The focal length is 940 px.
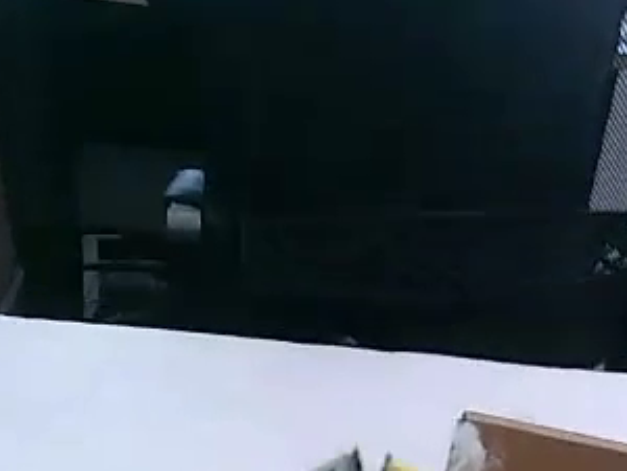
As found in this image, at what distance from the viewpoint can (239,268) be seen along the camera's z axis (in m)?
0.67

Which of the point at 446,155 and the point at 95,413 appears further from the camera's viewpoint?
the point at 446,155

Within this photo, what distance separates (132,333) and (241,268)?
0.25m

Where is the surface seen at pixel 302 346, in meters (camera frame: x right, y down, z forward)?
(-0.005, 0.050, 0.429)

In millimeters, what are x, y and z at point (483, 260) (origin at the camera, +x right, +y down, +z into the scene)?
(123, 18, 672)

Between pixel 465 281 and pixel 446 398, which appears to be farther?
pixel 465 281

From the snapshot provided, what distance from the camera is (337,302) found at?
0.68 meters

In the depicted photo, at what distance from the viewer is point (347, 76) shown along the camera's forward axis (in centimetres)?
61.8

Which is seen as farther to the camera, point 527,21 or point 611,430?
point 527,21

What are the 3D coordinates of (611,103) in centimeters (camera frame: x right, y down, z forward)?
(20.4, -9.1, 63.6)

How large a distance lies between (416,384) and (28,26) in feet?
3.26

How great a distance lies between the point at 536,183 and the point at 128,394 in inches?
14.37

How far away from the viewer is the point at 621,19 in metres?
0.61

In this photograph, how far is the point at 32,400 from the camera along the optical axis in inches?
14.82

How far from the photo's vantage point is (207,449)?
1.169 ft

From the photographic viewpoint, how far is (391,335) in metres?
0.69

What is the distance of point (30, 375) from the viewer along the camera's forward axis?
391 millimetres

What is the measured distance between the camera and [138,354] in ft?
1.35

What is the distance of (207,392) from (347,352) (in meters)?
0.07

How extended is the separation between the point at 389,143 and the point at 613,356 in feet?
0.82

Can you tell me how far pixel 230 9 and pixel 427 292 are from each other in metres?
0.23
